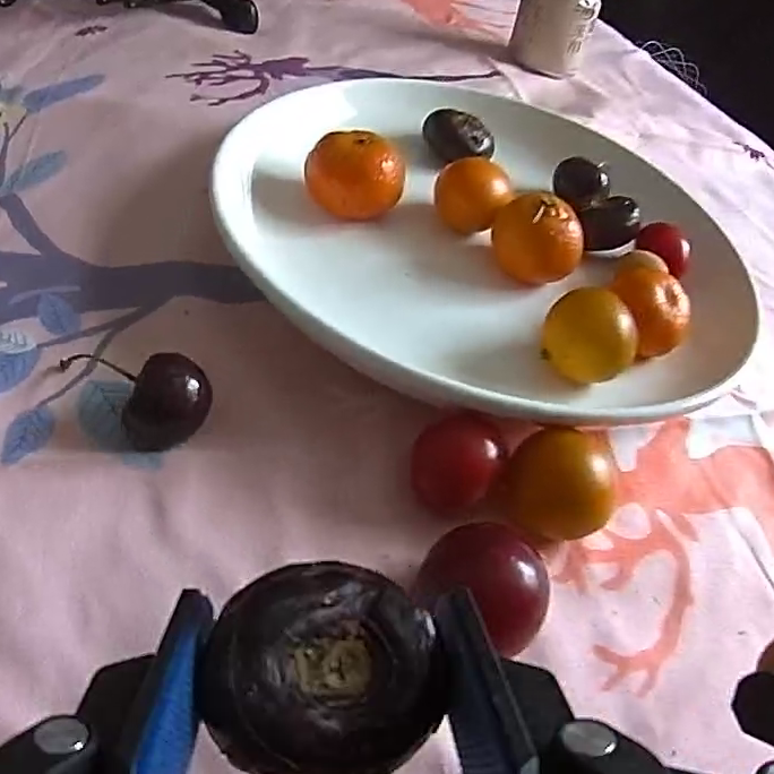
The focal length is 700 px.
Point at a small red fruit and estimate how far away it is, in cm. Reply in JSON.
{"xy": [456, 459], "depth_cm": 20.9}
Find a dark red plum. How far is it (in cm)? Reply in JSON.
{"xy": [492, 585], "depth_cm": 17.3}
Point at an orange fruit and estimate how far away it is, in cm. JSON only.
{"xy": [560, 481], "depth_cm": 20.2}
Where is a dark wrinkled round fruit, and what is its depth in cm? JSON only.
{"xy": [321, 693], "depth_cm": 10.2}
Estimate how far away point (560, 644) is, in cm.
19.7
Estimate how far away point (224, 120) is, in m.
0.361
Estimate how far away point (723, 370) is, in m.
0.243
